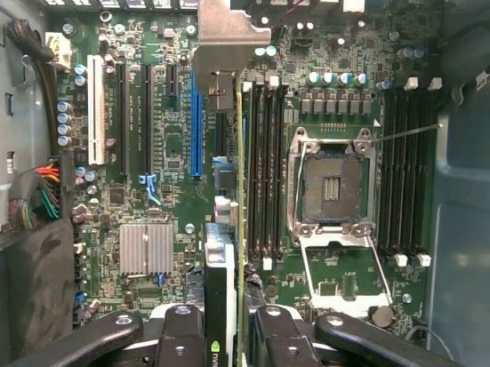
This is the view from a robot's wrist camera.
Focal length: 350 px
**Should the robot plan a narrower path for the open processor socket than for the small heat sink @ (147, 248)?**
No

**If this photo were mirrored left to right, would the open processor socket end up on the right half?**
No

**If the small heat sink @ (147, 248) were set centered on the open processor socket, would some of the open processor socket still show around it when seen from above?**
Yes

